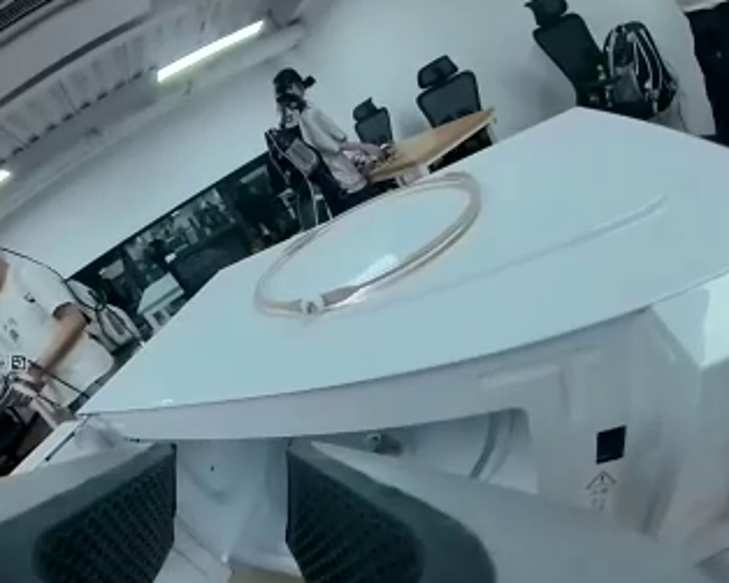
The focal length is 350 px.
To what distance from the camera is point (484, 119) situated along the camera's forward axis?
85.44 inches

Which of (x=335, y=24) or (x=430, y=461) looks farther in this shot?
(x=335, y=24)

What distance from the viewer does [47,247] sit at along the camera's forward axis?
2.793 metres

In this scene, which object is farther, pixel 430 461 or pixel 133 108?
pixel 133 108

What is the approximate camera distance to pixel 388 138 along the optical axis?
134.98 inches

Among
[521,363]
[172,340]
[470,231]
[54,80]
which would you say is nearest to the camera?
[521,363]

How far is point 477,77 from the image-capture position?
2.785 meters

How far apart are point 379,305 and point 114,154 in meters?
4.279

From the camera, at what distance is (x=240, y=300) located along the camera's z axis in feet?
0.919

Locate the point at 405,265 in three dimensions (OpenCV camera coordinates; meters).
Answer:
(0.021, -0.013, 0.188)

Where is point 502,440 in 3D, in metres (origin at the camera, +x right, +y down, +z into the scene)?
(0.131, 0.132, 0.323)

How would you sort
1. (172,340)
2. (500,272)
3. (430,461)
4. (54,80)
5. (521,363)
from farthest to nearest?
(54,80), (430,461), (172,340), (500,272), (521,363)

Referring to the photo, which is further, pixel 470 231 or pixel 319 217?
pixel 319 217

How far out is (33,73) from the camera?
4.657 ft

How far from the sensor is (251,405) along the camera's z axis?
0.156 metres

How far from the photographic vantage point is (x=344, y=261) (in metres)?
0.238

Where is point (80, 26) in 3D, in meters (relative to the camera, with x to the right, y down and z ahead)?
(-1.702, -1.809, 1.410)

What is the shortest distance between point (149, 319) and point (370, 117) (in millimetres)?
2774

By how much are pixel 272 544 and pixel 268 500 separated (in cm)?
5.6

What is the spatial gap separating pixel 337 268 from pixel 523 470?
0.751ft

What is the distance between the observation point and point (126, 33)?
74.15 inches

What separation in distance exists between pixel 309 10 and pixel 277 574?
460.0 centimetres

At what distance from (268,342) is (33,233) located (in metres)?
4.385
